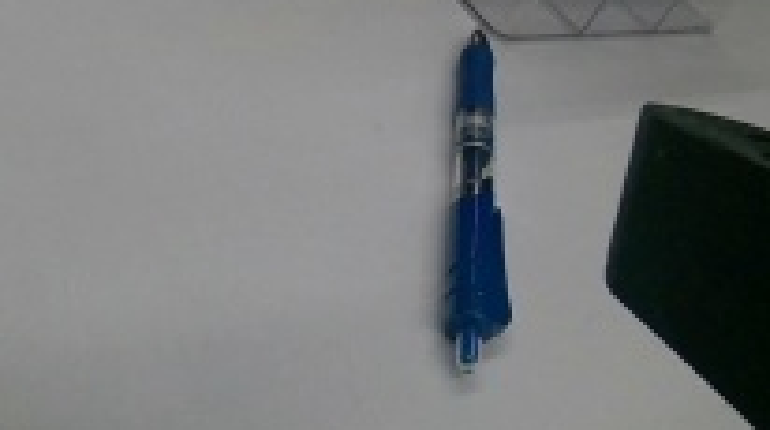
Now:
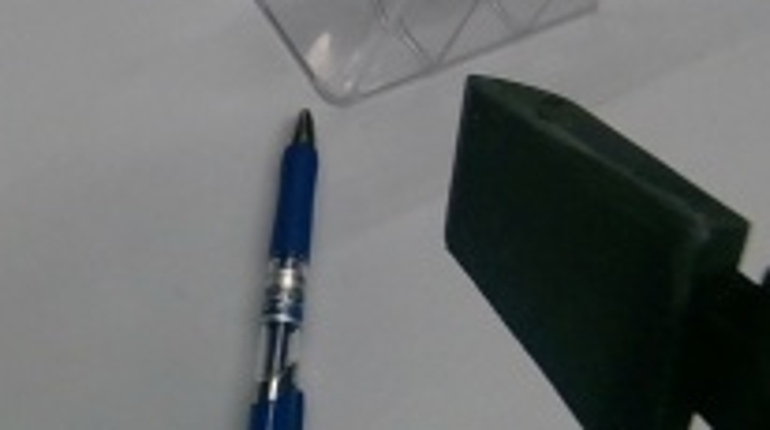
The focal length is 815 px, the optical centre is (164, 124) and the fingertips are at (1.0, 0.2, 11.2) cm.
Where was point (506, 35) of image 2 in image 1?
[636, 28]
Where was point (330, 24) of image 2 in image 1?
out of view
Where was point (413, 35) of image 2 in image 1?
[558, 10]
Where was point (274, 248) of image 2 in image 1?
[460, 107]
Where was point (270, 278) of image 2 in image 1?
[461, 123]
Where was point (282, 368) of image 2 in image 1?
[481, 177]
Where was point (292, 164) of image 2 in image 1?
[471, 57]
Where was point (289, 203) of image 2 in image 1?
[472, 78]
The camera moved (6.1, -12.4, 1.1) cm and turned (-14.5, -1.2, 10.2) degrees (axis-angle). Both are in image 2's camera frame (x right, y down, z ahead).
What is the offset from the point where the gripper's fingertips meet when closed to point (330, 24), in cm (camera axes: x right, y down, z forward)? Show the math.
Same point in image 1: out of view, so can't triangulate
Estimated depth ≈ 26.3 cm
Right of the camera = (x - centre x) * depth / focal length = (330 - 164) * 26.3 / 815 = 5.4 cm
Down from the camera = (y - centre y) * depth / focal length = (24 - 124) * 26.3 / 815 = -3.2 cm
From the fingertips = (right, down, depth) - fingertips = (5.4, -3.2, 26.3) - (1.0, 0.2, 11.2) = (4.4, -3.4, 15.1) cm
Between the fingers? no
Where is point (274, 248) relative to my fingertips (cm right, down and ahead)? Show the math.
Same point in image 1: (460, 107)
Lens distortion: small
With the camera's turn undone = (460, 107) rotated by (14.5, 1.2, -10.2) degrees = (467, -163)
Shift in y = -163 - 248 = -411 px
Pixels from centre = -163 - 124 = -287 px
Depth = (focal length * move down - pixels from centre * move ahead) / shift = (815 * (-12.4) - (-287) * 1.1) / (-411) = (-10106 - (-315.7)) / (-411) = -9790.3 / (-411) = 23.8 cm
Right of the camera = (x - centre x) * depth / focal length = (274 - 164) * 23.8 / 815 = 3.2 cm
Down from the camera = (y - centre y) * depth / focal length = (248 - 124) * 23.8 / 815 = 3.6 cm
From the fingertips = (right, down, depth) - fingertips = (3.2, 3.6, 23.8) - (1.0, 0.2, 11.2) = (2.2, 3.4, 12.6) cm
Between the fingers? no
